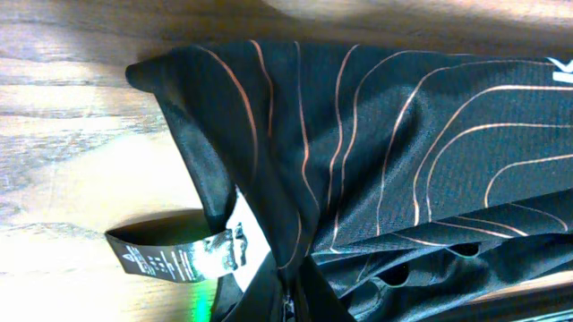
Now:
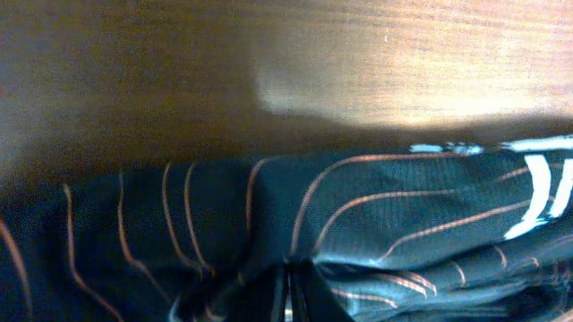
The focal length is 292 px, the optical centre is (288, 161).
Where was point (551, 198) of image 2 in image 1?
out of view
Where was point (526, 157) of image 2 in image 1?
out of view
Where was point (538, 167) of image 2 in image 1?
out of view
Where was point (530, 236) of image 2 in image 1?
out of view
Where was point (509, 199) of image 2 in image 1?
out of view
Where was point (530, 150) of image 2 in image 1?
out of view
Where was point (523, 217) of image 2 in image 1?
out of view
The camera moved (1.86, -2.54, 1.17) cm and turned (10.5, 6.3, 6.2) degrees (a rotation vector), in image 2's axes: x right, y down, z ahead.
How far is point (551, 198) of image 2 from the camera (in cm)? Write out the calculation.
In image 1: out of view, so can't triangulate
Depth ≈ 13.4 cm
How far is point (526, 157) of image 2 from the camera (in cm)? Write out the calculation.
In image 1: out of view, so can't triangulate
Depth ≈ 12.5 cm
